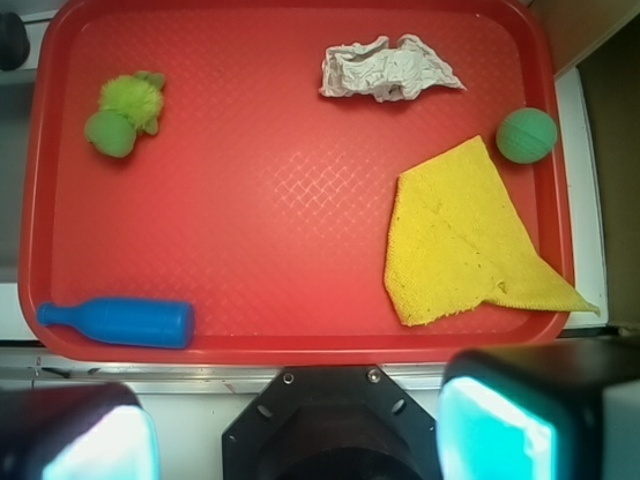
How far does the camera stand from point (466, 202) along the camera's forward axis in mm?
302

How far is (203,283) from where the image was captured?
0.934 feet

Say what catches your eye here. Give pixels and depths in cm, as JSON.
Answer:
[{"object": "shallow red plastic tray", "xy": [273, 259], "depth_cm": 29.1}, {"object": "yellow terry cloth", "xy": [458, 241], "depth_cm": 29.7}, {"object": "small teal-green dimpled ball", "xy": [526, 136], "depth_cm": 28.6}, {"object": "crumpled white paper wad", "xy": [385, 68], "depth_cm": 30.1}]

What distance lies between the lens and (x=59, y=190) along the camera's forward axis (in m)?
0.283

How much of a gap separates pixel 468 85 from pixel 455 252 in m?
0.141

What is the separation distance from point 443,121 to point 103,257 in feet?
0.950

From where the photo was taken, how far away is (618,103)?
0.301m

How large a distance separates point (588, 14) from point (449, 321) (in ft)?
0.848

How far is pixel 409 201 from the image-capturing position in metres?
0.300

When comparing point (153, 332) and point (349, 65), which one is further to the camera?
point (349, 65)

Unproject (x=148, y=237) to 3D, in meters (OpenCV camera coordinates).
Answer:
(-0.132, -0.002, 0.285)

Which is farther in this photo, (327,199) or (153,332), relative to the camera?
(327,199)

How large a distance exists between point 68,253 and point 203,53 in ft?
0.630

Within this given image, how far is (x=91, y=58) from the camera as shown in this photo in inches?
11.69

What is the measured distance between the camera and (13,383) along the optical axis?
266 mm

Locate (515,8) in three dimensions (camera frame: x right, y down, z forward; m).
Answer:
(0.168, -0.199, 0.321)

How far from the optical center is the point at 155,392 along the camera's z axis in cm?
27.4
